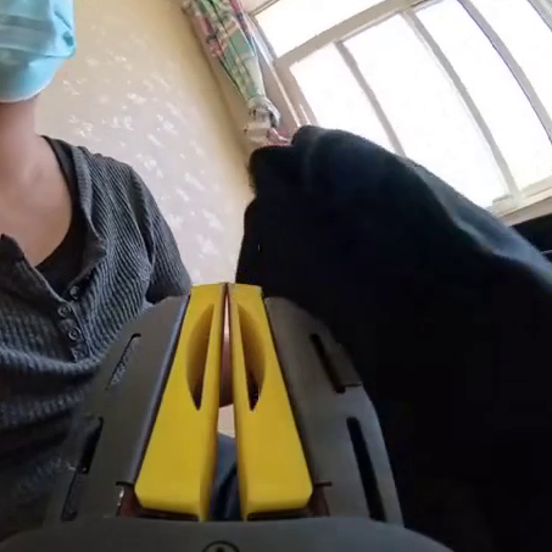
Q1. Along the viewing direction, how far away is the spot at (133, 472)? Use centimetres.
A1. 6 centimetres

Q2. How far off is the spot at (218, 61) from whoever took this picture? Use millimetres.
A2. 2092 millimetres

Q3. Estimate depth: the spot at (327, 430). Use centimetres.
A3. 7 centimetres

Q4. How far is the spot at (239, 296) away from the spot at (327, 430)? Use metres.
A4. 0.06 metres

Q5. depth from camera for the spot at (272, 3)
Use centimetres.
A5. 226 centimetres

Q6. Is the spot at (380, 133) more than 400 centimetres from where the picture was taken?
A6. no

